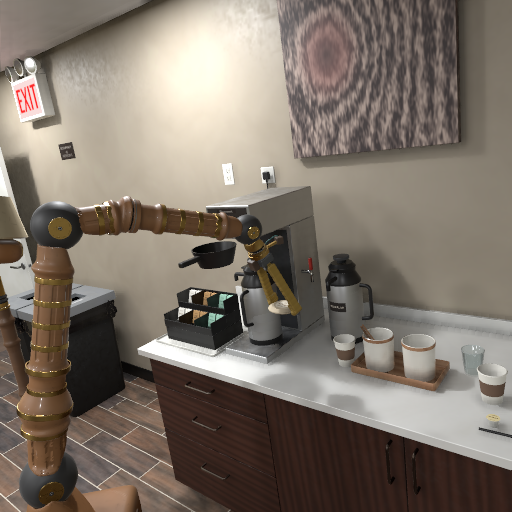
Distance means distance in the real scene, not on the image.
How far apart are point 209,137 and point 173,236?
0.743 m

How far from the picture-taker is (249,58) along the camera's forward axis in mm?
2221

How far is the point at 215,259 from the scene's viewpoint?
1.665 metres

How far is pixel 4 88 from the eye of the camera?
12.412ft

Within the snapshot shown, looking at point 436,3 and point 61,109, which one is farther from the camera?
point 61,109

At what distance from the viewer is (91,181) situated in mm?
3371

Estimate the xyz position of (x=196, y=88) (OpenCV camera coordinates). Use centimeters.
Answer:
(-32.6, -91.8, 248.5)

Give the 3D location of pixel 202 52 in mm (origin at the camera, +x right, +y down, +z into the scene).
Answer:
(-282, -1073, 2390)

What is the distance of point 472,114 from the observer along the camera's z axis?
66.47 inches

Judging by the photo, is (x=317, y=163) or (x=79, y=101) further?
(x=79, y=101)

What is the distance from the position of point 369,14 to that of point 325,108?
0.397 meters

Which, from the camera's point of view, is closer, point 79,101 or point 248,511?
point 248,511

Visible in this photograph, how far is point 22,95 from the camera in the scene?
11.390 feet

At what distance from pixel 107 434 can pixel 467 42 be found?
297.4 centimetres

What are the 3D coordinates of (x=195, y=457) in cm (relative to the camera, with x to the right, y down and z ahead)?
(-29.0, 96.7, 217.6)

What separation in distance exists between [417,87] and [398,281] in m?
0.828

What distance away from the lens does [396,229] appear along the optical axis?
1999 millimetres

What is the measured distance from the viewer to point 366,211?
2064mm

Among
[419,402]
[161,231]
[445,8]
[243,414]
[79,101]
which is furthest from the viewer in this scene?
[79,101]

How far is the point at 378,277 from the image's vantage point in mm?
2120

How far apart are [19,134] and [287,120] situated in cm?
274.7

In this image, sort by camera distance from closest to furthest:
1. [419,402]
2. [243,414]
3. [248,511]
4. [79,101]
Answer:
[419,402]
[243,414]
[248,511]
[79,101]

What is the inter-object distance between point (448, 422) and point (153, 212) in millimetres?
1063
